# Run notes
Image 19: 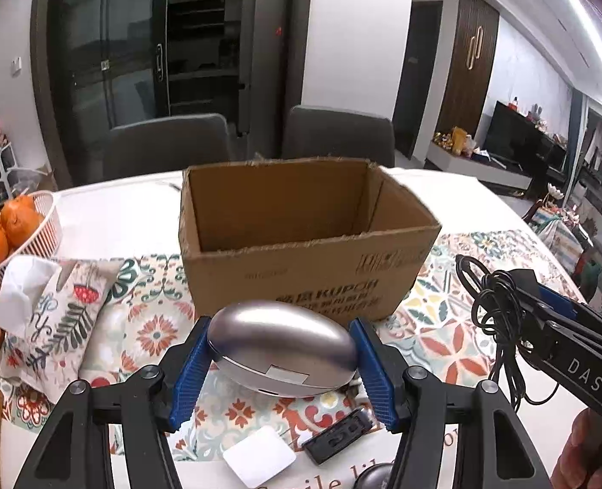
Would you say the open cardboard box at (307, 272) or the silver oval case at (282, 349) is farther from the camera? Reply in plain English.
the open cardboard box
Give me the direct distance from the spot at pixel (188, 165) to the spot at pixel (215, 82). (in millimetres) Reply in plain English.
Close to 2697 mm.
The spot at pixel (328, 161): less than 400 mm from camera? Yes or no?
yes
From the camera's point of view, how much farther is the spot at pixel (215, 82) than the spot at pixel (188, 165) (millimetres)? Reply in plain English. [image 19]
Just about 1955 mm.
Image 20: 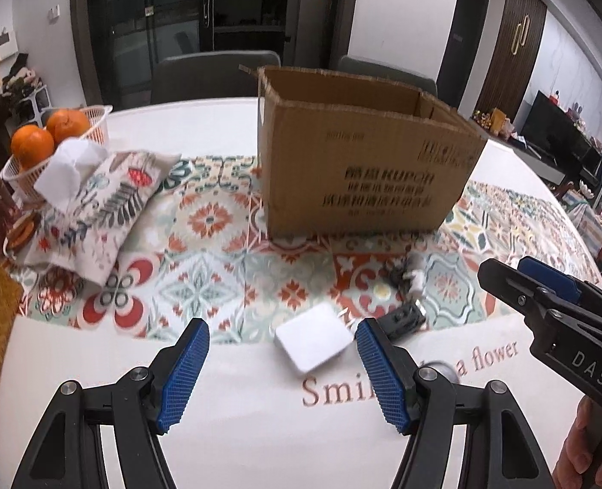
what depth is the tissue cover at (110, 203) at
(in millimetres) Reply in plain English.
227 mm, roughly.
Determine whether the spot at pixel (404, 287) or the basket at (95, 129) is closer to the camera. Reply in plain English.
The spot at pixel (404, 287) sits closer.
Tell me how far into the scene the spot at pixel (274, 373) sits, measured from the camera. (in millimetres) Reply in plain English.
Depth: 196 mm.
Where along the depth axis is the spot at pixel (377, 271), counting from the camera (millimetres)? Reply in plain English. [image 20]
The camera is 275 mm from the spot at pixel (377, 271).
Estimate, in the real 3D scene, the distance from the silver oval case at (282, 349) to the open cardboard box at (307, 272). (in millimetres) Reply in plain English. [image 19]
Somewhere around 118 mm.
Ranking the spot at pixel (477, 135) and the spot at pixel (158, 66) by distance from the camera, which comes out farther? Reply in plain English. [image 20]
I'd go with the spot at pixel (158, 66).
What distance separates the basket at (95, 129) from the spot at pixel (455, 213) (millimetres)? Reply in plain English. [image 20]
It comes to 611 mm.
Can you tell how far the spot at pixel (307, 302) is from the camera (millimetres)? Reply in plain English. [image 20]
The camera is 242 mm from the spot at pixel (307, 302).
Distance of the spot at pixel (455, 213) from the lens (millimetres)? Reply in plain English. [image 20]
About 367 mm from the camera.
